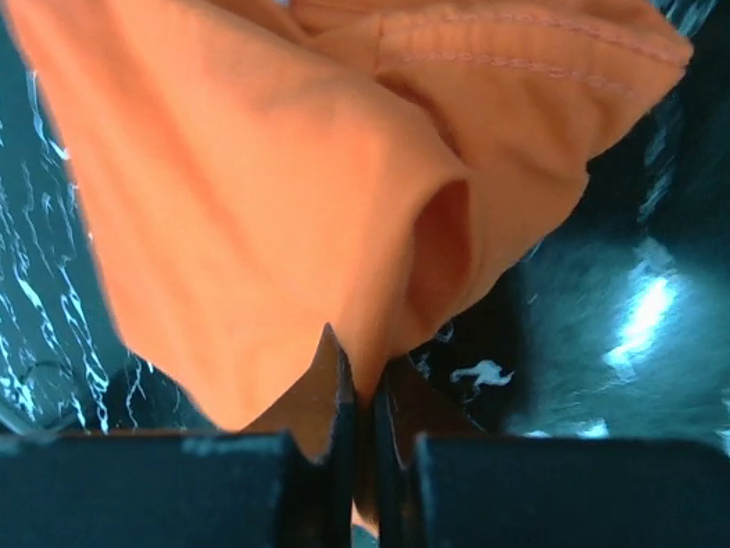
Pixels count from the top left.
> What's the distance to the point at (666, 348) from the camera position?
approx. 0.158 meters
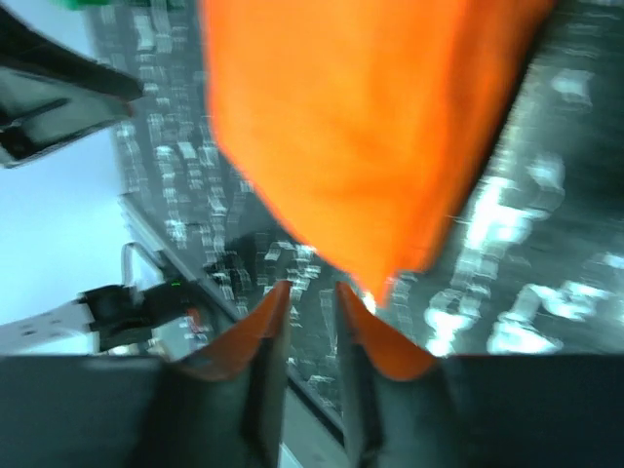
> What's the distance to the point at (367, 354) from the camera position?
approx. 0.079 meters
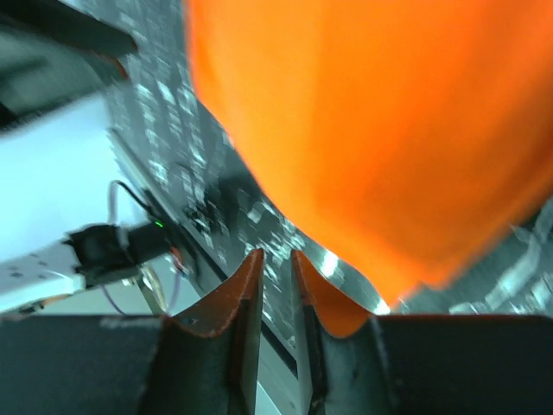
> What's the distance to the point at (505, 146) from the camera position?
approx. 0.115 meters
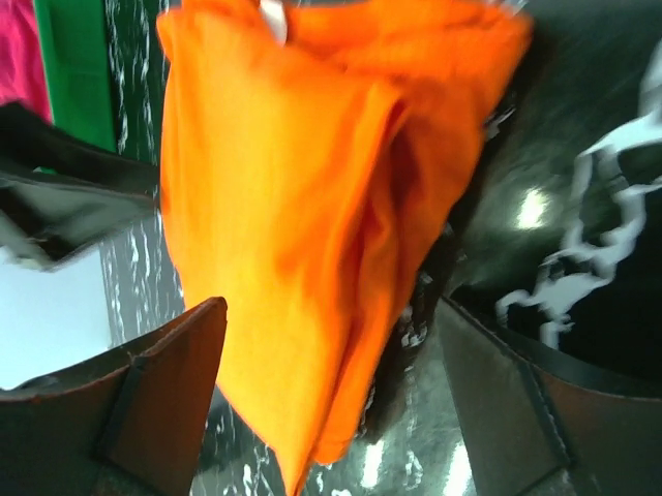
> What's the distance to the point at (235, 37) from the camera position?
approx. 0.180 meters
